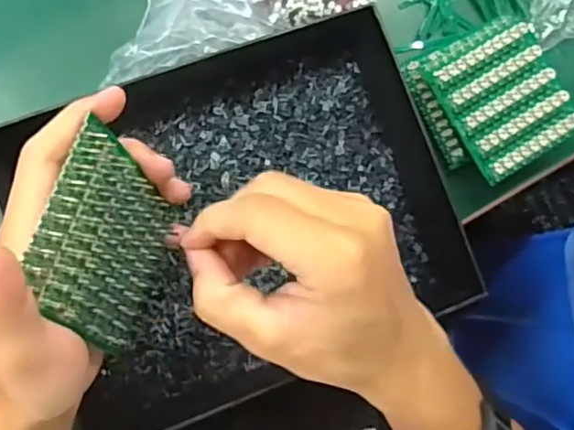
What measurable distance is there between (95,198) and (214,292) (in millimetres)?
66

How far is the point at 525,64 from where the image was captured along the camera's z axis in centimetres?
41.9

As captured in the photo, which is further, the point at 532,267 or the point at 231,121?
the point at 532,267

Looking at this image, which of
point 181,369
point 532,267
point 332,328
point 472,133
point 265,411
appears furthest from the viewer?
point 532,267

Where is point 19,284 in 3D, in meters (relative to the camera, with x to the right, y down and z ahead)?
(-0.092, 0.024, 0.207)

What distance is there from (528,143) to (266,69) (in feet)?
0.603

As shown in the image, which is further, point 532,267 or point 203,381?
point 532,267

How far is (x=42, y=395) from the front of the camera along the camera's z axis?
0.235 metres

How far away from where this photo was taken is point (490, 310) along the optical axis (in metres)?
0.691

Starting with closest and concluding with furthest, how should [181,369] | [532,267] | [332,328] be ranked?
[332,328] → [181,369] → [532,267]

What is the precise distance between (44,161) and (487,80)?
11.73 inches

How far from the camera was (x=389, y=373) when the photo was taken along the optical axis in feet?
0.846

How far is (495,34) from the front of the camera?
41.8 centimetres

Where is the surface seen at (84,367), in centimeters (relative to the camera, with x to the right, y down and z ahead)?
(-9.0, 6.8, 26.9)

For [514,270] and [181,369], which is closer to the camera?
[181,369]

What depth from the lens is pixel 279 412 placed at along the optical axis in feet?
1.759

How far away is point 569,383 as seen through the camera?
0.546 m

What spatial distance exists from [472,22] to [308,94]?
0.149 metres

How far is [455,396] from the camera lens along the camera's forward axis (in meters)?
0.294

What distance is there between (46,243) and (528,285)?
0.511m

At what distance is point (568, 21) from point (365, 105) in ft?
0.605

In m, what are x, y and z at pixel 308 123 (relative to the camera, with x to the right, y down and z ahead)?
(0.014, -0.059, 0.389)

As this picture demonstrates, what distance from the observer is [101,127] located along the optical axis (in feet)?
0.839
